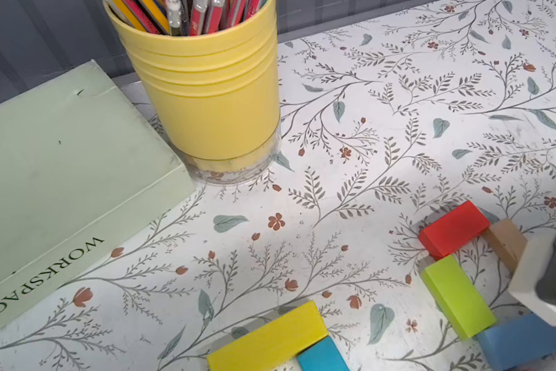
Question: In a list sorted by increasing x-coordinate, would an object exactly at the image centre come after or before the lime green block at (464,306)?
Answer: before

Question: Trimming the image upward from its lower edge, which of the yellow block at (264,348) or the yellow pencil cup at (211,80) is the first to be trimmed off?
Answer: the yellow block

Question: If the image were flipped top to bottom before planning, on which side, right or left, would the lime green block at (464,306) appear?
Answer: right

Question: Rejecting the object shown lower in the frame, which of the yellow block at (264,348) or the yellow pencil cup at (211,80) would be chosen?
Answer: the yellow pencil cup

